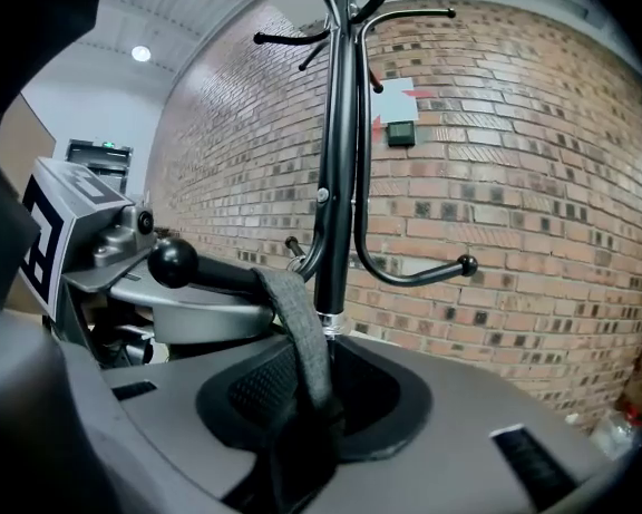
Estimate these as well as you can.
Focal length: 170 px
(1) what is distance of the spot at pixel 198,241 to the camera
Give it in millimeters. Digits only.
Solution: 1107
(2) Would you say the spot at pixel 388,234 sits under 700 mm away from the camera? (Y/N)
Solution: Y
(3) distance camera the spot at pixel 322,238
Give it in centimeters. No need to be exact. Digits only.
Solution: 15
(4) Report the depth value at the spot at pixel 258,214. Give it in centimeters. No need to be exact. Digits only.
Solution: 76
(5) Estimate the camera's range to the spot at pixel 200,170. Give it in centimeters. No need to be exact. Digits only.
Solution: 108
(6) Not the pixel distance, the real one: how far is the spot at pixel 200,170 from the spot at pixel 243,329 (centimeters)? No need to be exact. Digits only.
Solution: 154
